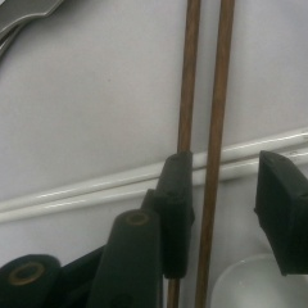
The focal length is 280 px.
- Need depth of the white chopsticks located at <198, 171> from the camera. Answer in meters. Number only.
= 0.135
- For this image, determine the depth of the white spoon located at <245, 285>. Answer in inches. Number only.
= 5.0
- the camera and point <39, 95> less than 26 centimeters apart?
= yes
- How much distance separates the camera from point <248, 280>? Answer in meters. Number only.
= 0.128
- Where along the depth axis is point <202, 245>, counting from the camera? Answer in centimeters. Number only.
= 13.2
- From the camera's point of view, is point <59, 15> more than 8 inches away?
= no
